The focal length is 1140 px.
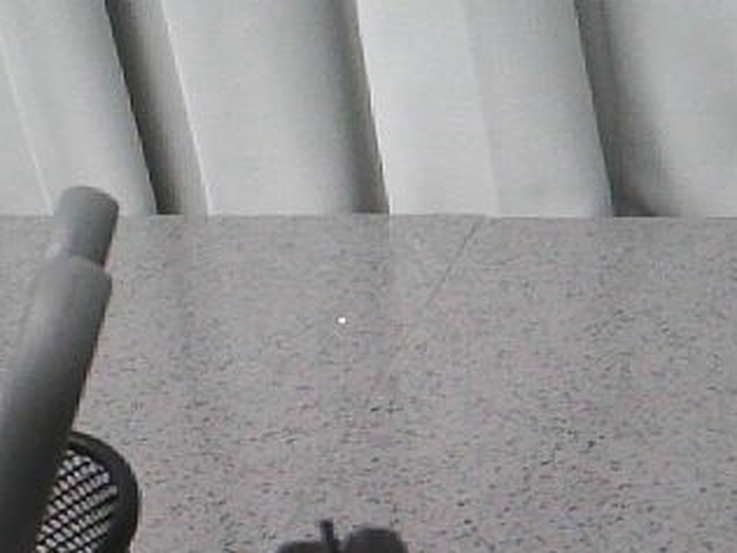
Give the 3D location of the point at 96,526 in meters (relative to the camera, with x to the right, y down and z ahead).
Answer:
(-0.063, 0.058, 0.262)

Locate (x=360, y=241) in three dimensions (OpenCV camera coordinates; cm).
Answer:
(-0.5, -1.9, 63.4)

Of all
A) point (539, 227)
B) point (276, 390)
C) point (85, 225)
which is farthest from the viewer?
point (539, 227)

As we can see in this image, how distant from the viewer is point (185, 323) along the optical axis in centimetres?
56.4

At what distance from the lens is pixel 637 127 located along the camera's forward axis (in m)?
0.65

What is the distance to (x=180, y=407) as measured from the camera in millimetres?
486

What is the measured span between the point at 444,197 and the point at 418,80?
0.07m

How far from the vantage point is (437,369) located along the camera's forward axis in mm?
490

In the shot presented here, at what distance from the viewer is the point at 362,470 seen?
0.42m

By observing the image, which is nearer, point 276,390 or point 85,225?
point 85,225

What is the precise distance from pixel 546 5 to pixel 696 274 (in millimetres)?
168

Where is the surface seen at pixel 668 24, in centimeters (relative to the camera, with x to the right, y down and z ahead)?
(16.0, -13.4, 62.0)

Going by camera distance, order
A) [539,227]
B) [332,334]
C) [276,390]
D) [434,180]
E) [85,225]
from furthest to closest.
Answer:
[434,180]
[539,227]
[332,334]
[276,390]
[85,225]

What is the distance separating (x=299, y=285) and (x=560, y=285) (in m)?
0.13

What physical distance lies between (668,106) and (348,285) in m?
0.21

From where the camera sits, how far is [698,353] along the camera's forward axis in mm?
474

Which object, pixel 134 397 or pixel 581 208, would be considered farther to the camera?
pixel 581 208

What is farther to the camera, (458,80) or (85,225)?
(458,80)

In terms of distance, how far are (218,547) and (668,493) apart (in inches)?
6.08

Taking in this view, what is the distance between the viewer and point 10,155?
0.76m

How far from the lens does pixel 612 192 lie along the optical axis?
664mm

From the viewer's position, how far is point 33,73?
707mm

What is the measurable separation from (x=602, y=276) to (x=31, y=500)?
15.85 inches
